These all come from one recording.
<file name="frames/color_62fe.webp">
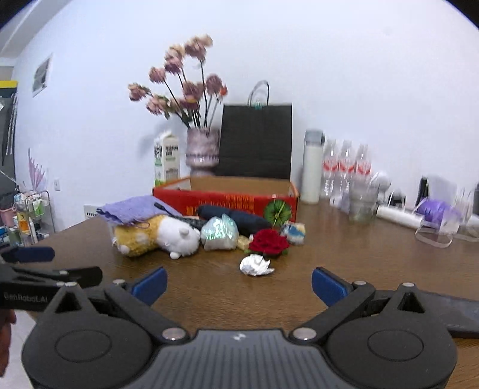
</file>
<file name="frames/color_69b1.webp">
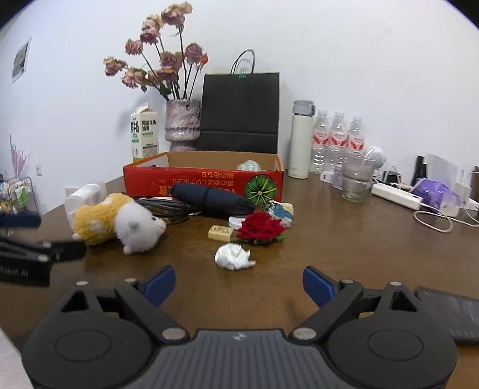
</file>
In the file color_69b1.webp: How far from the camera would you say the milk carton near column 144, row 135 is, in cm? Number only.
63.6
